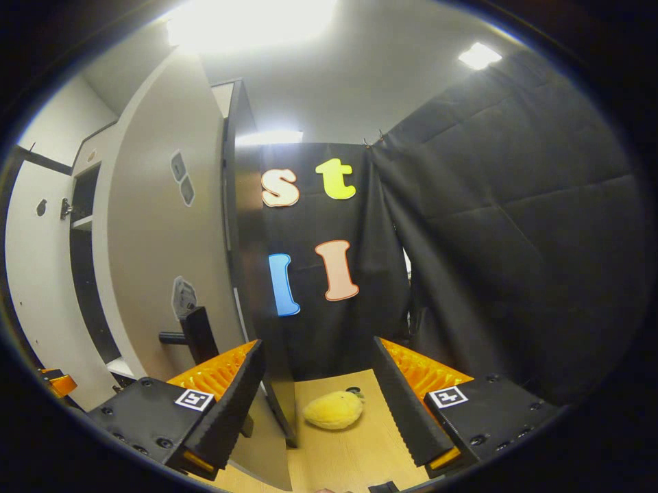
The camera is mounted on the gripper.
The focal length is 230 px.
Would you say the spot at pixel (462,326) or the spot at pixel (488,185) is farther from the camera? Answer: The spot at pixel (462,326).
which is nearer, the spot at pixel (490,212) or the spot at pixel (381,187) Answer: The spot at pixel (490,212).
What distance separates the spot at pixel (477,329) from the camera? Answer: Around 0.54 m.
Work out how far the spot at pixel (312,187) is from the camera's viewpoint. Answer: Around 1.01 m.
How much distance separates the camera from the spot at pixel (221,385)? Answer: Around 0.08 m.
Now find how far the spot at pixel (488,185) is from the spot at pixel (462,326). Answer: Around 0.52 m.
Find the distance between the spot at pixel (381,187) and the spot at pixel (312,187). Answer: Around 0.35 m.
